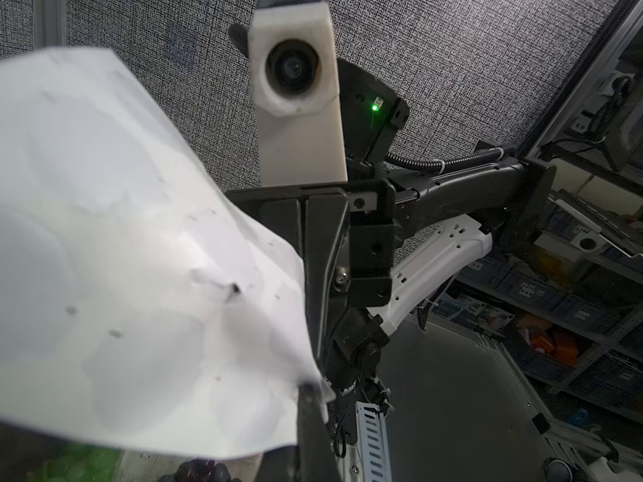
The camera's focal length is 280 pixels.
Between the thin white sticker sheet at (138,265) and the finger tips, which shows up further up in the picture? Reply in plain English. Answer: The thin white sticker sheet at (138,265) is further up in the picture.
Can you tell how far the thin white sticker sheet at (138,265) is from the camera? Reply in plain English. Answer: I'd say 4.7 cm.
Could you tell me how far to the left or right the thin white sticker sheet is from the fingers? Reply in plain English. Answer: Estimate: 2.6 cm left.
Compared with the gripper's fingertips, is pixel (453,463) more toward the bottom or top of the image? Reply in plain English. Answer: Pixel (453,463) is closer to the bottom edge than the gripper's fingertips.
